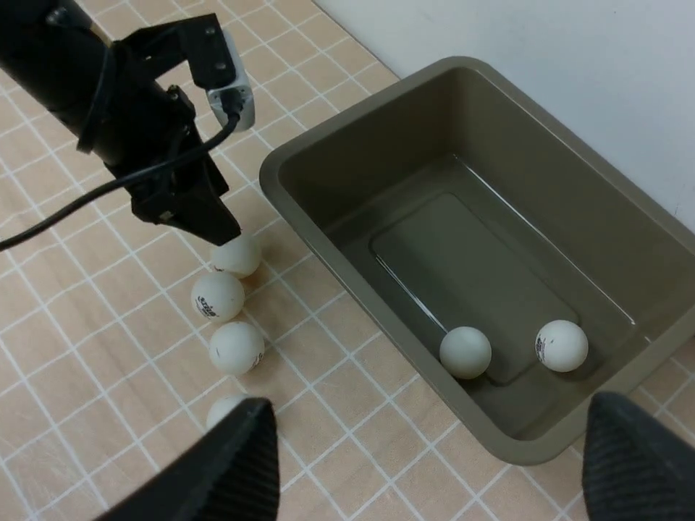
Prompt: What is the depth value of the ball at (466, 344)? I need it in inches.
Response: 19.3 inches

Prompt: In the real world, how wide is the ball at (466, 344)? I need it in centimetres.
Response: 3.9 centimetres

